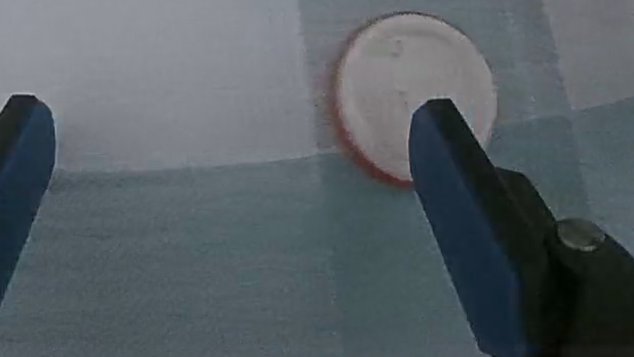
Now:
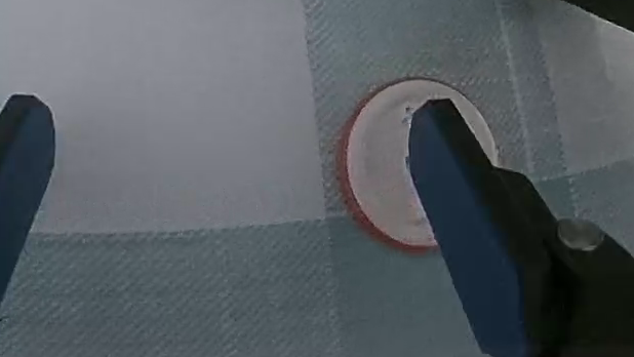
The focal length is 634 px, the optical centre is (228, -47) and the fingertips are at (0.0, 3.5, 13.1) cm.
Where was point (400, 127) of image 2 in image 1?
[390, 62]
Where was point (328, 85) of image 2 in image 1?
[317, 21]
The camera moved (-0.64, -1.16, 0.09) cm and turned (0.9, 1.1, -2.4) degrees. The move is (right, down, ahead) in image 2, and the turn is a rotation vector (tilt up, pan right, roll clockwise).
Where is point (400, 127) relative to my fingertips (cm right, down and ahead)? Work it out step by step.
Same point in image 1: (390, 62)
Lens distortion: too large to triangulate
Depth ~ 14.0 cm
Right of the camera ~ 4.0 cm
Down from the camera ~ 4.0 cm
Offset = (right, down, depth) - fingertips = (4.0, 4.0, 14.0) - (0.0, 3.5, 13.1) = (4.0, 0.5, 0.9) cm
Between the fingers? maybe
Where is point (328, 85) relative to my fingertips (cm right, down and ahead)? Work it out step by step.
Same point in image 1: (317, 21)
Lens distortion: small
With the camera's turn undone = (317, 21) rotated by (-0.9, -1.1, 2.4) degrees = (302, 34)
Parallax in y = 34 - 85 = -51 px
Pixels from centre = 34 - (-47) = 81 px
Depth = (focal length * move down - pixels from centre * move ahead) / parallax = (634 * (-1.16) - 81 * 0.09) / (-51) = (-735.44 - 7.29) / (-51) = -742.73 / (-51) = 14.6 cm
Right of the camera = (x - centre x) * depth / focal length = (328 - 228) * 14.6 / 634 = 2.3 cm
Down from the camera = (y - centre y) * depth / focal length = (85 - (-47)) * 14.6 / 634 = 3.0 cm
Offset = (right, down, depth) - fingertips = (2.3, 3.0, 14.6) - (0.0, 3.5, 13.1) = (2.3, -0.5, 1.5) cm
Between the fingers? maybe
